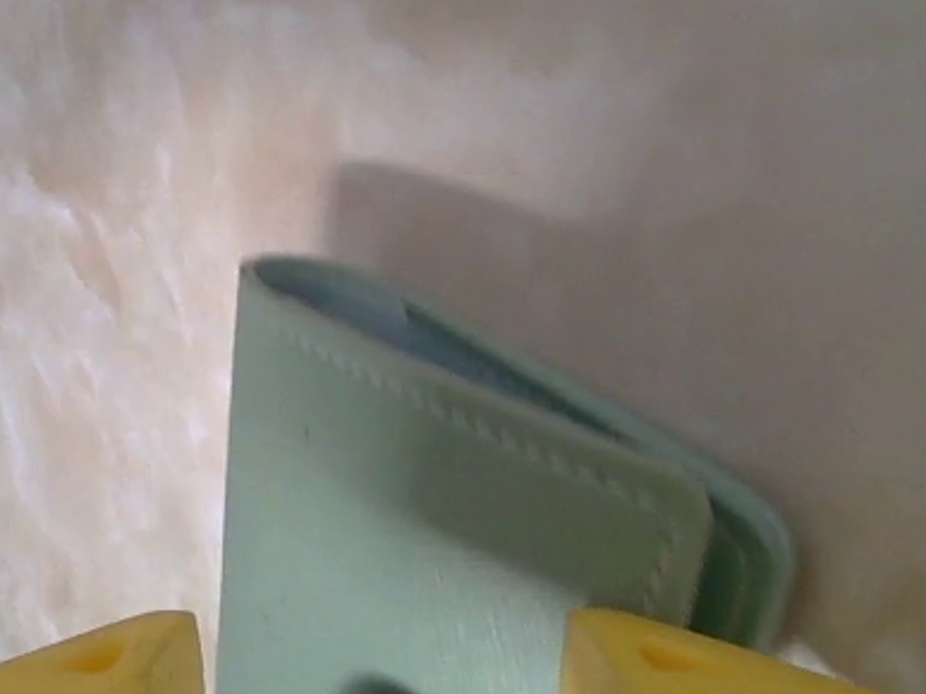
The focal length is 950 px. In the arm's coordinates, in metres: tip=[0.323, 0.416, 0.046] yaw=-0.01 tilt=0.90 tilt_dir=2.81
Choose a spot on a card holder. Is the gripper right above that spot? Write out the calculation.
Card holder: at (424, 530)
Spot straight below the gripper: (463, 616)
Offset right in the image ~ -0.006 m
Offset up in the image ~ 0.008 m
Image right, in the arm's axes = (cos(yaw), sin(yaw)) = (cos(-0.01), sin(-0.01)) = (1.000, -0.010)
Image up, in the arm's axes = (-sin(yaw), cos(yaw)) = (0.010, 1.000)
Move = offset right * image right + offset up * image up = -0.006 * (1.000, -0.010) + 0.008 * (0.010, 1.000) = (-0.006, 0.008) m
Target = tip + move = (0.323, 0.416) + (-0.006, 0.008) = (0.317, 0.424) m
Distance to move = sqrt((-0.006)**2 + 0.008**2) = 0.010 m
Lined up (within 0.02 m)? 0.010 < 0.02, so yes
